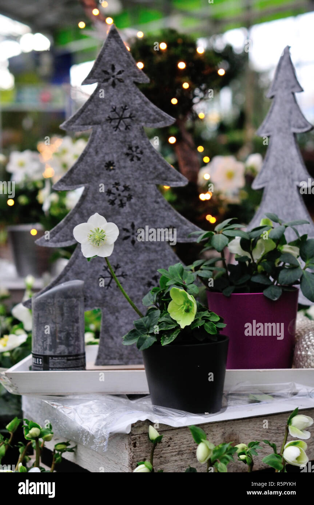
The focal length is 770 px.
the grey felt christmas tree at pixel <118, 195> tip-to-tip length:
54.3 cm.
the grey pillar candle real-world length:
13.0 cm.
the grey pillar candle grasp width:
7.5 cm.
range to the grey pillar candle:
114.0 cm.
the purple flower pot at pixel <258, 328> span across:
15.4 cm.
